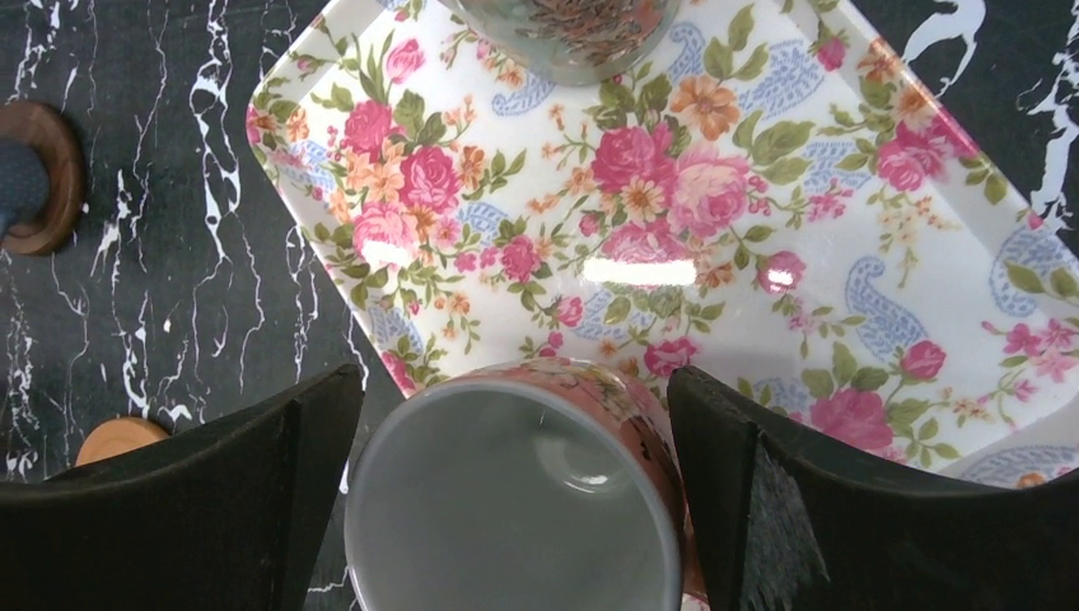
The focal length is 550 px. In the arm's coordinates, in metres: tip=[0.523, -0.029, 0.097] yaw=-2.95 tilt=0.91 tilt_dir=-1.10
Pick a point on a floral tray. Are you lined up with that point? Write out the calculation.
Floral tray: pixel (736, 213)
Going straight down, the gripper lands at: (511, 376)
Error right in the picture: about 0.058 m
Error up in the picture: about 0.052 m
Picture right, in the arm's axes = (cos(yaw), sin(yaw)) = (cos(-2.95), sin(-2.95)) = (-0.982, -0.190)
Picture up, in the arm's axes = (-sin(yaw), cos(yaw)) = (0.190, -0.982)
Move = error right * picture right + error up * picture up = 0.058 * (-0.982, -0.190) + 0.052 * (0.190, -0.982) = (-0.047, -0.062) m
Goal = tip + move = (0.523, -0.029) + (-0.047, -0.062) = (0.476, -0.091) m
Length of the move = sqrt((-0.047)^2 + (-0.062)^2) = 0.078 m
Lined up (within 0.02 m)? 0.078 >= 0.02, so no
